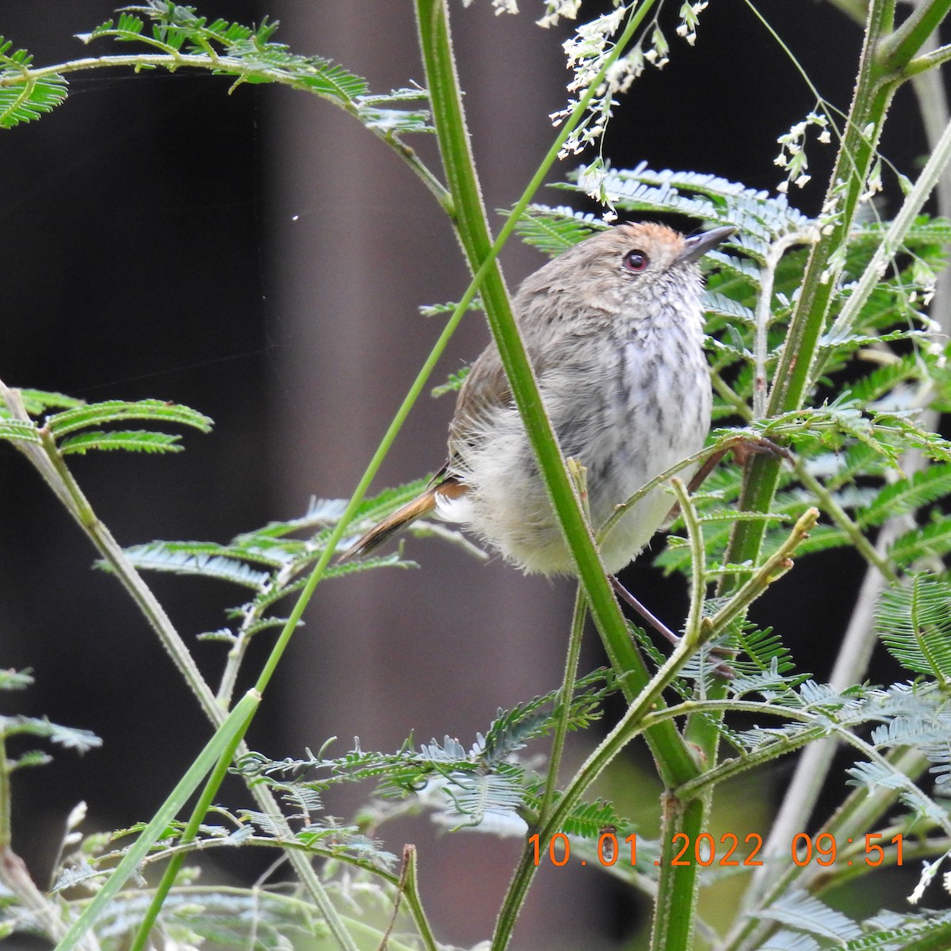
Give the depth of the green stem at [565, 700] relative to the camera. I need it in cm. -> Roughly 37.3 cm
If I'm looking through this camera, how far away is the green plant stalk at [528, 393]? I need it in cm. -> Roughly 36.5 cm
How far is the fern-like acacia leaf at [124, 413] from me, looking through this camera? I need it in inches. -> Roughly 18.1 in
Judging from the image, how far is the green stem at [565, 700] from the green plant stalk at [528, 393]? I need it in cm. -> Roughly 6.8 cm
